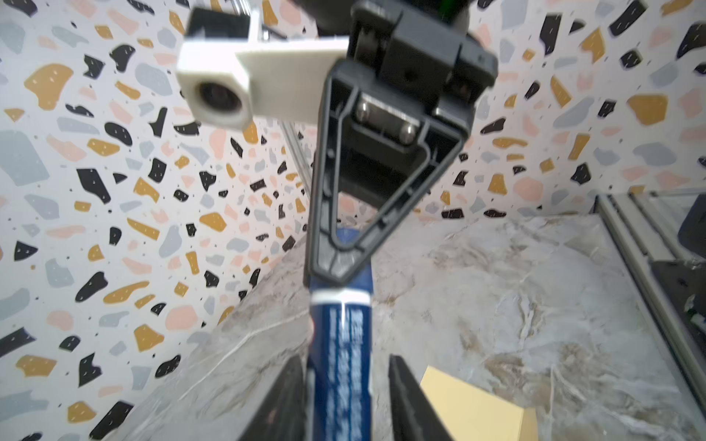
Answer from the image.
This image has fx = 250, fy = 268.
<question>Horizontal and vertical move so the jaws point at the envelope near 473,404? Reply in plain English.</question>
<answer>14.9 cm to the right and 20.9 cm down, then it's aligned.</answer>
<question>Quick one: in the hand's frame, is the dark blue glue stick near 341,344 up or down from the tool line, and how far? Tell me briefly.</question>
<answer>You need 1.6 cm up.</answer>
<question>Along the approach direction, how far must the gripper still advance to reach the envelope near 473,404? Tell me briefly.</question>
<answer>The envelope near 473,404 is 11.1 cm ahead.</answer>
